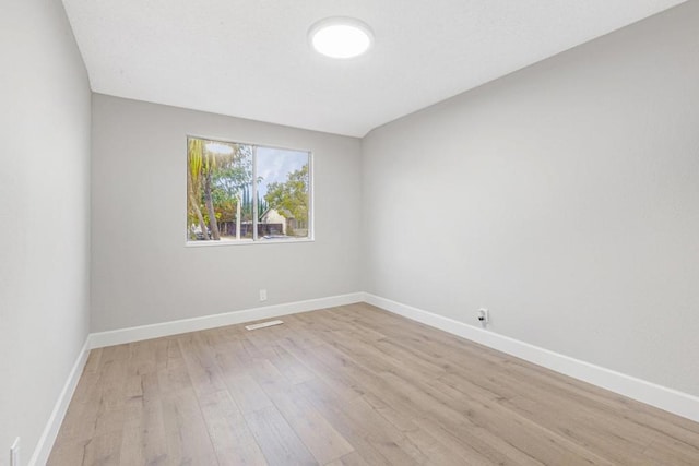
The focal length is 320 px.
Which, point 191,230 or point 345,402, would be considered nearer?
point 345,402

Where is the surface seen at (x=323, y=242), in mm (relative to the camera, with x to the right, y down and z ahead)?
(-361, 138, 4492)

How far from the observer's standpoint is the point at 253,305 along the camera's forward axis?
3924 mm

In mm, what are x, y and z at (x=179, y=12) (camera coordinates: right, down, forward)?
(-1054, -1369, 1980)

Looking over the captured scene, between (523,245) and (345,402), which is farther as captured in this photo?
(523,245)

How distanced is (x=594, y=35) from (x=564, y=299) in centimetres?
194

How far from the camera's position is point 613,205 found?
225 centimetres

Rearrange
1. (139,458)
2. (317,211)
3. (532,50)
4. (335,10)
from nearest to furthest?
(139,458) → (335,10) → (532,50) → (317,211)

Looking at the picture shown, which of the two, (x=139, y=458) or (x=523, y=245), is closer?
(x=139, y=458)

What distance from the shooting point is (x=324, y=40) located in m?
2.22

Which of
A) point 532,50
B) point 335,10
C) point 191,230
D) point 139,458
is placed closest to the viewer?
point 139,458

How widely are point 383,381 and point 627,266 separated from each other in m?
1.89

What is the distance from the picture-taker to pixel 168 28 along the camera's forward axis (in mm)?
2143

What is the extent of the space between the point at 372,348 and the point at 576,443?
165 cm

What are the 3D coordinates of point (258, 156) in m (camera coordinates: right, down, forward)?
(-1.15, -0.96, 4.03)

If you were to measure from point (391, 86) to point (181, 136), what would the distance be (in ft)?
7.54

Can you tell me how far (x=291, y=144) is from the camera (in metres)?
4.21

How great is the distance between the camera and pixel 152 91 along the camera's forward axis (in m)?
3.05

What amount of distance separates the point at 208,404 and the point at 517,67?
11.5ft

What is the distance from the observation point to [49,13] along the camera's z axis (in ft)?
5.55

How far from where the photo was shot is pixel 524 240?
9.08 ft

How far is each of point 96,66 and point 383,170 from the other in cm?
313

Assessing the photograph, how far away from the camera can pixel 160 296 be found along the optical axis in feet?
11.0
